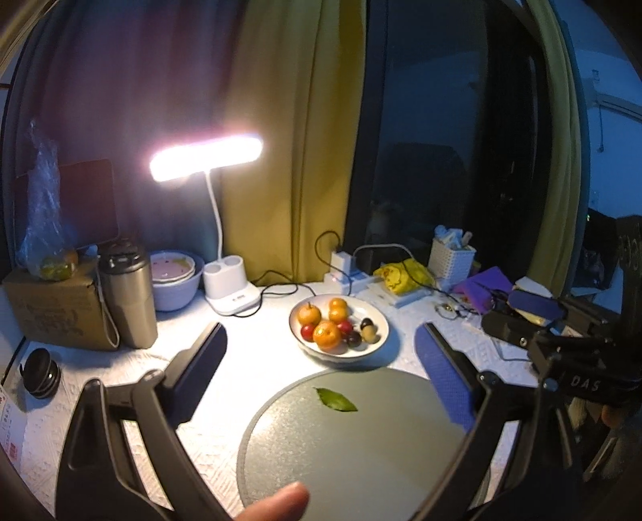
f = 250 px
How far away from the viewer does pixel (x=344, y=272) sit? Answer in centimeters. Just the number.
56
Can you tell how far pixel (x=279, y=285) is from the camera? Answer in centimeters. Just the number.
57
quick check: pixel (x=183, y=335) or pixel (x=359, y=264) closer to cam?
pixel (x=183, y=335)
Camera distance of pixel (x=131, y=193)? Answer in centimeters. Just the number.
37
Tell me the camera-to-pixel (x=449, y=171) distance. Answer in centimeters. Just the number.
74
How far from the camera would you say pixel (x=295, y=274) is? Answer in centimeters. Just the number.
59
